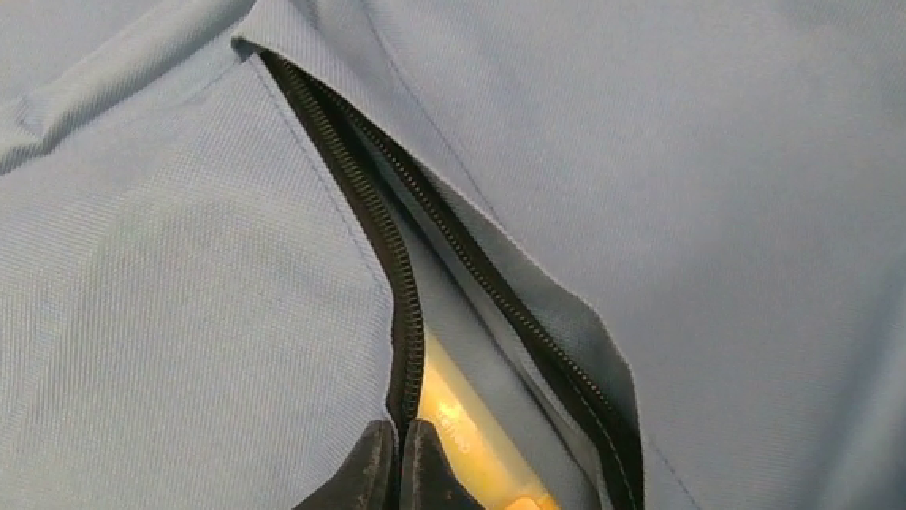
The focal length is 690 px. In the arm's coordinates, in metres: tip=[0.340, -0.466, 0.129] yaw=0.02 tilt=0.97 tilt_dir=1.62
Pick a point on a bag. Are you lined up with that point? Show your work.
Bag: at (711, 184)
Where the gripper would land if it went straight down: (417, 432)
Error right in the picture ≈ 0.091 m
Error up in the picture ≈ 0.076 m
Picture right, in the arm's axes = (cos(yaw), sin(yaw)) = (cos(0.02), sin(0.02)) = (1.000, 0.020)
Picture up, in the arm's axes = (-sin(yaw), cos(yaw)) = (-0.020, 1.000)
Move = error right · picture right + error up · picture up = 0.091 · (1.000, 0.020) + 0.076 · (-0.020, 1.000) = (0.089, 0.078) m
Goal = tip + move = (0.340, -0.466) + (0.089, 0.078) = (0.429, -0.388) m
Length of the move = √(0.089² + 0.078²) = 0.118 m
Lined up (within 0.02 m)? 0.118 ≥ 0.02, so no
